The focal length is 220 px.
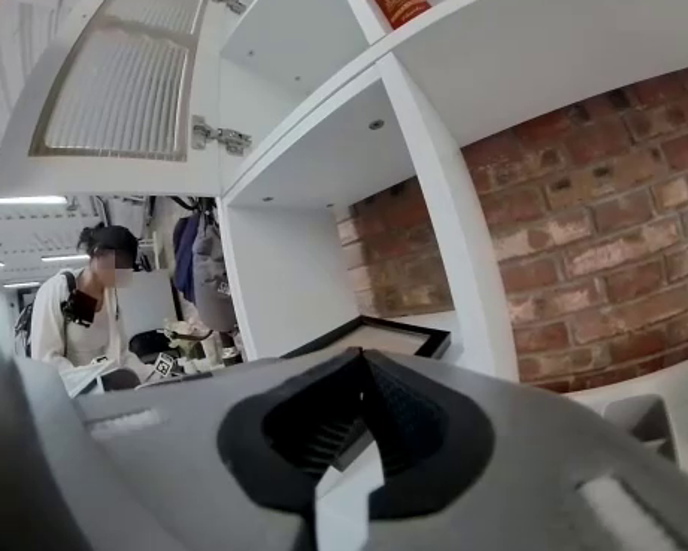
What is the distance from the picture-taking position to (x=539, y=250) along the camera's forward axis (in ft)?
1.001

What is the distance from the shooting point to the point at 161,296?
6.097 feet

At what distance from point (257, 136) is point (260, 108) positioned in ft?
0.264

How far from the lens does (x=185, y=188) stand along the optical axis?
0.258 m

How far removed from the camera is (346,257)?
0.570 m

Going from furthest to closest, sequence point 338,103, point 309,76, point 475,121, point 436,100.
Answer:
point 309,76 → point 475,121 → point 436,100 → point 338,103

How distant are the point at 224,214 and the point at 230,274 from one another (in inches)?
3.39

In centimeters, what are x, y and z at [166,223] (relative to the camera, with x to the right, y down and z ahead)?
(-192.6, -49.9, 205.3)

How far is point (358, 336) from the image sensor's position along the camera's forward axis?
0.246 metres

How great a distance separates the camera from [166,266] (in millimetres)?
2265

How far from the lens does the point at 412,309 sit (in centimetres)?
48.3

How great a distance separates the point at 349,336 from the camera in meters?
0.248

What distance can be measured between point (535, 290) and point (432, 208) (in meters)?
0.351

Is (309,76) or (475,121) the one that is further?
(309,76)

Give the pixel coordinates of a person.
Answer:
[78,317]

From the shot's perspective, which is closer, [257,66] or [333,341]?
[333,341]

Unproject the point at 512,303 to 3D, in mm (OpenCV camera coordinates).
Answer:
(301, 60, 350)

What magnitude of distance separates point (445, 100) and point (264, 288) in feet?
1.083
